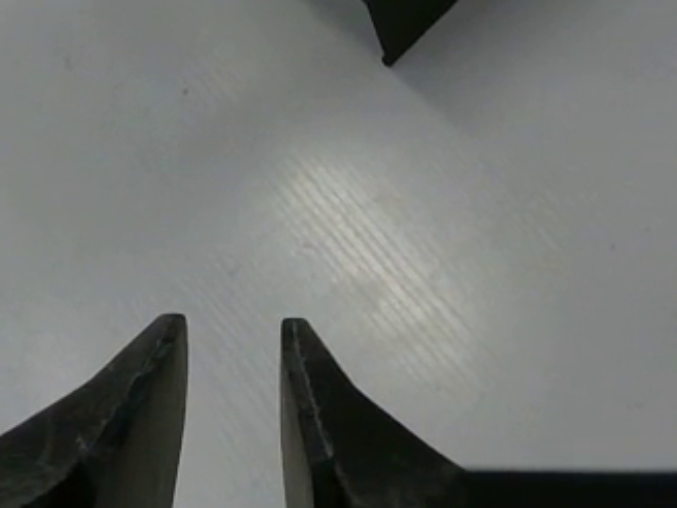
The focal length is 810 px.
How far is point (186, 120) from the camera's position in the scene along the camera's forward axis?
409 millimetres

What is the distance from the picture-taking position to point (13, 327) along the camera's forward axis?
1.326 ft

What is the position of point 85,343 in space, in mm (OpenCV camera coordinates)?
(-126, 45, 393)

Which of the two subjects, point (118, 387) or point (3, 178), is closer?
point (118, 387)

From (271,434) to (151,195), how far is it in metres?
0.134

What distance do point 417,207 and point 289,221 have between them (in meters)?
0.060

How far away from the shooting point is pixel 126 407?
0.098 m

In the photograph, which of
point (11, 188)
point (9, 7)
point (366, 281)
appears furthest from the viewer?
point (9, 7)

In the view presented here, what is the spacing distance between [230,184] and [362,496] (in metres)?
0.333

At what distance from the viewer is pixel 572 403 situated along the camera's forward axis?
339 mm

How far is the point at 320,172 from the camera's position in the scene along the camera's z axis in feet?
1.267

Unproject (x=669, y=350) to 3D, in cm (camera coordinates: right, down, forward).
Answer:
(13.1, 3.8, 33.6)

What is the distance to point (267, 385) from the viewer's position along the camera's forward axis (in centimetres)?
36.8

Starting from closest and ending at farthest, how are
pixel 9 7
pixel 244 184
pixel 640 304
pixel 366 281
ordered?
pixel 640 304, pixel 366 281, pixel 244 184, pixel 9 7

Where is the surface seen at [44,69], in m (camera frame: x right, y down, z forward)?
(-0.165, -0.103, 0.437)

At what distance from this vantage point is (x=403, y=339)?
36.0 cm

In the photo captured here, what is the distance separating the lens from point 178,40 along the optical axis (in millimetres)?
421

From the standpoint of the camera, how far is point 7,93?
440 millimetres

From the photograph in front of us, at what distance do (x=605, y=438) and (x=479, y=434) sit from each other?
49mm

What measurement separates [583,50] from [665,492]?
0.365 m

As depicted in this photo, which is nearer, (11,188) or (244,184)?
(244,184)

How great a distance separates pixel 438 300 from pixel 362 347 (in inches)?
1.55

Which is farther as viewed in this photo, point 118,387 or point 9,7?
point 9,7
